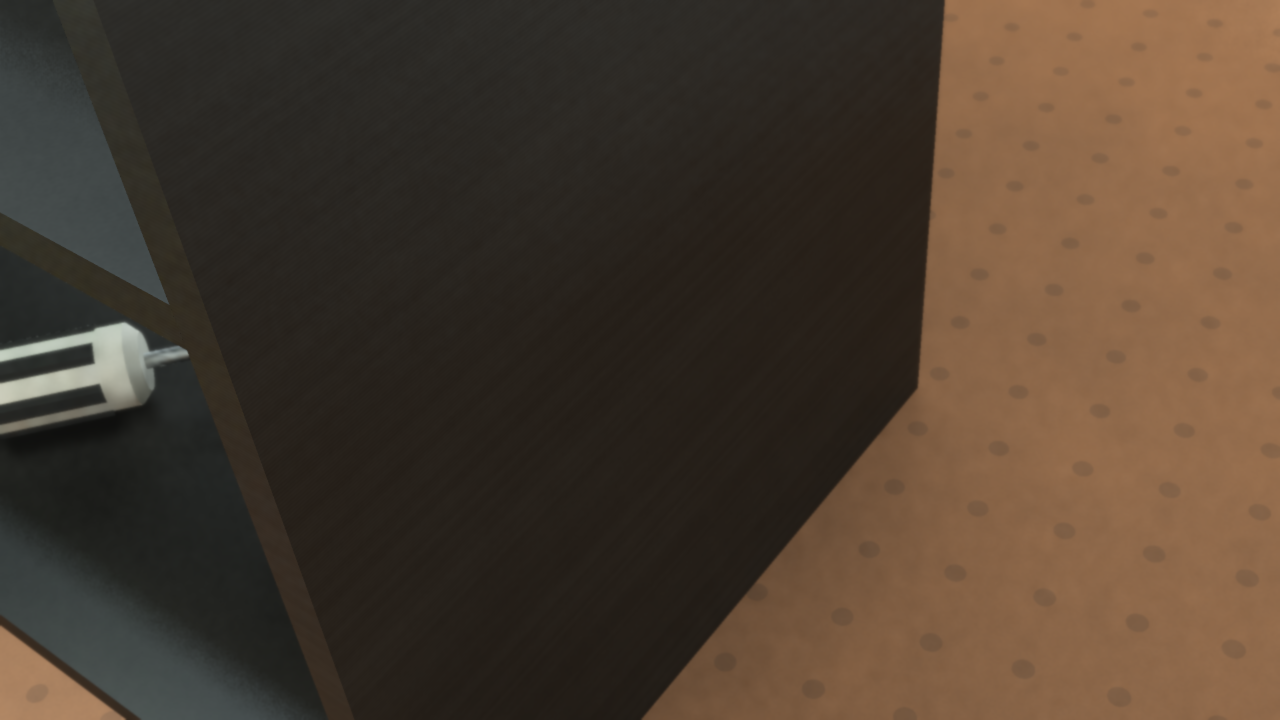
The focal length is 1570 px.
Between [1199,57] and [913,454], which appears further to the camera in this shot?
[1199,57]

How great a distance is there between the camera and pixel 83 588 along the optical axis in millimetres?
360

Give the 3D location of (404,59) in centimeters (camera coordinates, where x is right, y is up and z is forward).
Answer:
(-2.9, 3.7, 19.3)

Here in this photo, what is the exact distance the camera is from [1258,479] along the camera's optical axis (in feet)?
1.203

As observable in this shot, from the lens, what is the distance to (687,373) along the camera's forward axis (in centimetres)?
28.8

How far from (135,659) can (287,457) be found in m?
0.164

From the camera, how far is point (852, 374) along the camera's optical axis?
356 millimetres

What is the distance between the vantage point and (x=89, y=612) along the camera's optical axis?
354 mm

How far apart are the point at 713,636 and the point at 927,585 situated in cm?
5.0

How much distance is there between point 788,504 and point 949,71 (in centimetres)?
19.6

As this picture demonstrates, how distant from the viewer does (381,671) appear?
24.2cm

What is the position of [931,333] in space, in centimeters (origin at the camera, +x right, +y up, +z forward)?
(7.6, 0.7, 40.9)

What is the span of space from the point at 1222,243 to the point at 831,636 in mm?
169

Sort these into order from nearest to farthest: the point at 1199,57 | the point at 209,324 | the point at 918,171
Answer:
the point at 209,324, the point at 918,171, the point at 1199,57

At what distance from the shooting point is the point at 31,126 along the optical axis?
0.217 meters

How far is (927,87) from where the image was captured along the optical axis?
328 mm

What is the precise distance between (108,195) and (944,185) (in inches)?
11.61

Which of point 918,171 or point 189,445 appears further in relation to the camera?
point 189,445

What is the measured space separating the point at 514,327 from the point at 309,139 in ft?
0.192

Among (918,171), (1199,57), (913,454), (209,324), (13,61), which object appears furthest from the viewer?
(1199,57)

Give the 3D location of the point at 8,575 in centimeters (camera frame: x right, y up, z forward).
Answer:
(-14.6, -5.0, 36.4)

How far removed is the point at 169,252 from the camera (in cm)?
17.8

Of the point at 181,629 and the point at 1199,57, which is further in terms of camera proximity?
the point at 1199,57
